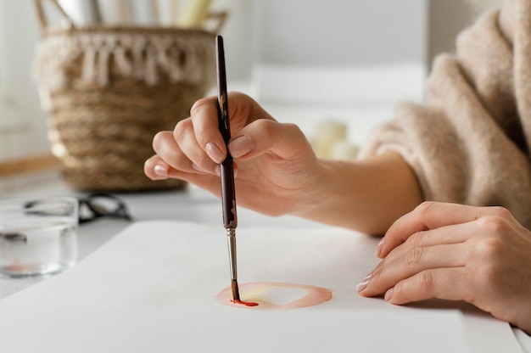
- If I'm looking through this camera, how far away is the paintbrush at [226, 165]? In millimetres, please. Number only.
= 778
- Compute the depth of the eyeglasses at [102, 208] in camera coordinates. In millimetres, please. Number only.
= 1072
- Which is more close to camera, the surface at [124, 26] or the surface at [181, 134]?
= surface at [181, 134]
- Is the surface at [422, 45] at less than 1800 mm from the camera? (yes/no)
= Yes.
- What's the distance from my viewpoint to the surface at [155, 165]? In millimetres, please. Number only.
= 838
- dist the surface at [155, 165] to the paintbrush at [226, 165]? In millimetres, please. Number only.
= 84
